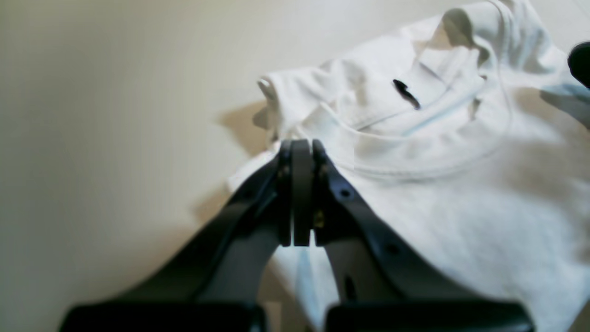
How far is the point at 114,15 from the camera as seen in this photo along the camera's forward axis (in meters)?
0.249

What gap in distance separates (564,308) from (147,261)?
0.258m

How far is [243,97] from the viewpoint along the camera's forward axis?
0.210 metres

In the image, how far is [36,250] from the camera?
17.6 centimetres

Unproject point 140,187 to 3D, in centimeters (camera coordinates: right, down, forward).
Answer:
(-11.9, 1.4, 18.7)

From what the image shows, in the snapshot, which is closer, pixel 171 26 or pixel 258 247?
pixel 258 247

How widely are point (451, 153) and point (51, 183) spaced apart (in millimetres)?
296

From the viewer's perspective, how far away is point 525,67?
189mm

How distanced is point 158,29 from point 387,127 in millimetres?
235

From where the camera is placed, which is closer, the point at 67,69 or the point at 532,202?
the point at 532,202

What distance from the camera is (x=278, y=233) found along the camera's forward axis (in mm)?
101

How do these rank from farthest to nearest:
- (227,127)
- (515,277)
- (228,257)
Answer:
(227,127) → (515,277) → (228,257)

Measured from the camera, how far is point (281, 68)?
21.9 cm

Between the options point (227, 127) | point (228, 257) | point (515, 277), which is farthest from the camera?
point (227, 127)

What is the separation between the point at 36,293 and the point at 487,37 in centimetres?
36.4

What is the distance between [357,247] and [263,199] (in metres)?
0.035

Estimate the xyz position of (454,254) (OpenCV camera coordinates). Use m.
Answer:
(0.094, 0.052, 0.152)

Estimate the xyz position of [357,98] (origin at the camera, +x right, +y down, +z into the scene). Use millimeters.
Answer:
(39, -47, 167)

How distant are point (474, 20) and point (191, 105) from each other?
0.731 feet

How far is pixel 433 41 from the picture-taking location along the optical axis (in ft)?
0.623

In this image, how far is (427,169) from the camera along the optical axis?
16.0cm

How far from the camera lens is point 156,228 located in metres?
0.176
